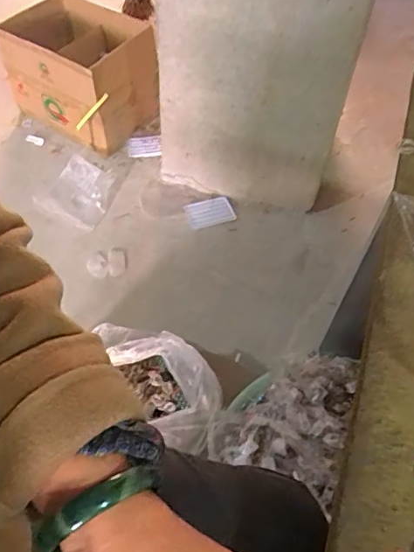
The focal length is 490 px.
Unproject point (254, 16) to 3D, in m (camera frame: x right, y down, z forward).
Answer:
(0.090, -0.490, 0.918)

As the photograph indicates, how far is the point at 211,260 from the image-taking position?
1298 mm

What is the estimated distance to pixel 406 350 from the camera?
37.5cm

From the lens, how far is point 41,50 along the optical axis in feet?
4.071

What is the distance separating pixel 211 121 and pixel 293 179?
25.4cm

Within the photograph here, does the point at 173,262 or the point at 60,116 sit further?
the point at 60,116

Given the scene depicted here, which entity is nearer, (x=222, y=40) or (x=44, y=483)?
(x=44, y=483)

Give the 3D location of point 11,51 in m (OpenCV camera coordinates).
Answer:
(-0.541, -0.623, 1.316)

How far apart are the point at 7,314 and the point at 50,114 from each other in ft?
4.358

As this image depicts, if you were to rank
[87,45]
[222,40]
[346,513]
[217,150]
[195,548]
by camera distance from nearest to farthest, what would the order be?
[195,548], [346,513], [222,40], [217,150], [87,45]

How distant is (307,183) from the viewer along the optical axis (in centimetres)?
124.8

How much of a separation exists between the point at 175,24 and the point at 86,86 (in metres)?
0.356

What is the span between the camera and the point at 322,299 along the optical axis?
1.302 meters

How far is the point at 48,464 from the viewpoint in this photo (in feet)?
0.788

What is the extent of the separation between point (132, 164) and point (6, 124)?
1.492 ft

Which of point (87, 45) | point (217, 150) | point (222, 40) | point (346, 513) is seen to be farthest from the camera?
point (87, 45)

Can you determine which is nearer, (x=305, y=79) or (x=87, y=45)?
(x=305, y=79)

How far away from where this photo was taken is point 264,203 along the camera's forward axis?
4.446ft

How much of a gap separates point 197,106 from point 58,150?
21.20 inches

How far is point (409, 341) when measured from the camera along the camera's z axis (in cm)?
38.1

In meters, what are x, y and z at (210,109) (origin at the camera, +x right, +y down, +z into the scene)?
(0.007, -0.394, 1.155)

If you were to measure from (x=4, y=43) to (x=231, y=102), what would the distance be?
69.5 cm

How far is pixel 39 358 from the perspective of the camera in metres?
0.266
